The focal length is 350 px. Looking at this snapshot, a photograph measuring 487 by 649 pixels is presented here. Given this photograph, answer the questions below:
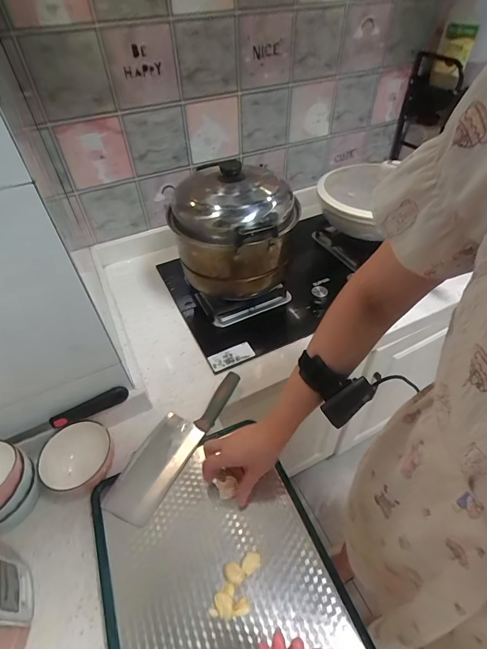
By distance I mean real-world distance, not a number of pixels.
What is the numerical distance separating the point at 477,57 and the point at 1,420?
131.0 centimetres

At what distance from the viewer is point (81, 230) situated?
0.934 metres

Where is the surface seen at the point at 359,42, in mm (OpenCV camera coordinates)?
(303, -734, 904)

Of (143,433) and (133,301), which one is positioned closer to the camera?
(143,433)

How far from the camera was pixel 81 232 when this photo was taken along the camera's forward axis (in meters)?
0.940

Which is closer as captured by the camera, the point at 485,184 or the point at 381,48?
the point at 485,184

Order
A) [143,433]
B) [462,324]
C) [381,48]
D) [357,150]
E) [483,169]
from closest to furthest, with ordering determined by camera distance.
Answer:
[483,169], [462,324], [143,433], [381,48], [357,150]

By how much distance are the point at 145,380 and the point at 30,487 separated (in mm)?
267

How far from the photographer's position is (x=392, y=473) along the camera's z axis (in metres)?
0.459

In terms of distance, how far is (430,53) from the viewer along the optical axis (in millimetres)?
1006

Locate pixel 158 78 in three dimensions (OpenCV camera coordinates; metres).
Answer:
(-0.193, -0.558, 0.787)

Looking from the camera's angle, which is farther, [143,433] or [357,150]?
[357,150]

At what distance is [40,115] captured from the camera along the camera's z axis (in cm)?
75.4

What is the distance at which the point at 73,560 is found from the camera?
511 mm

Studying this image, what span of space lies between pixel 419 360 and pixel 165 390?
67.7 cm

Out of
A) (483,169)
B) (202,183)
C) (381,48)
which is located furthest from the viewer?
(381,48)

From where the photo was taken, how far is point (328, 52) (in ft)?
3.018

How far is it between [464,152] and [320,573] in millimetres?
616

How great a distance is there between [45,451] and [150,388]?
20.9 centimetres

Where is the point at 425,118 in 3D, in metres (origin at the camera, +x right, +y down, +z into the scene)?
(0.583, -0.659, 1.111)

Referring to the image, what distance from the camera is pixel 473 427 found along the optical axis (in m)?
0.244

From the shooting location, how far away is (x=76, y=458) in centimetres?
57.8

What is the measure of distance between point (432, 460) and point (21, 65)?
1026 millimetres
